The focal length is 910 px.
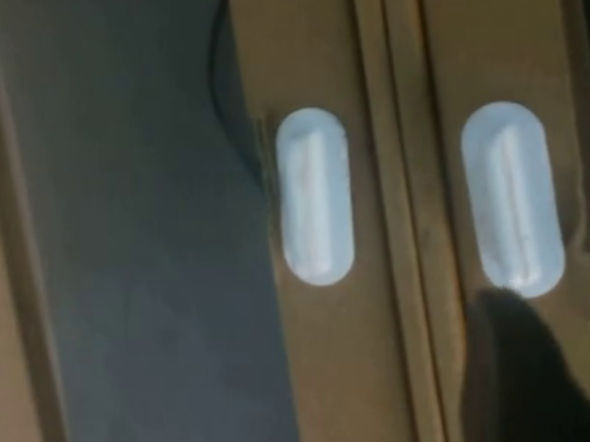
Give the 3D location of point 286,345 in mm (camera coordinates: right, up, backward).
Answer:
(-2, -29, -214)

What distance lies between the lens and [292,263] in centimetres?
20.2

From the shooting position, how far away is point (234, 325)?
0.222 metres

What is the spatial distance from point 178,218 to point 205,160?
0.017 m

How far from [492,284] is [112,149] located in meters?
0.099

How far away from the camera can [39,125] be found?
23.2 centimetres

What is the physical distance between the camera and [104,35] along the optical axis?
0.221 meters

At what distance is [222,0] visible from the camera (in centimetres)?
20.7

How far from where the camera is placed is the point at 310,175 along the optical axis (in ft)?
0.645

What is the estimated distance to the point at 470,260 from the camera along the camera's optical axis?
7.53 inches

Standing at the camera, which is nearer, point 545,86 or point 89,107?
point 545,86

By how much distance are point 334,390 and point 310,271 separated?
3.0 cm

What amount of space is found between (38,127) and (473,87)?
0.113 meters

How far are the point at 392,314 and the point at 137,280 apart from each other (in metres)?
0.069

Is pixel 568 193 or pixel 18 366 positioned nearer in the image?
pixel 568 193

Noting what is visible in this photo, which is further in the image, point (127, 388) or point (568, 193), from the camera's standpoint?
point (127, 388)

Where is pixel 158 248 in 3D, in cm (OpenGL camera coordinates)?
(-3.4, -0.7, -22.7)

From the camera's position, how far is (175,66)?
0.216 meters

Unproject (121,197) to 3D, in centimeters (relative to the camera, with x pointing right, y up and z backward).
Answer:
(-4.4, 0.6, -22.8)

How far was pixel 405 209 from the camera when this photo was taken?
0.195 m

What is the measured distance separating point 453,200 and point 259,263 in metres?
0.051
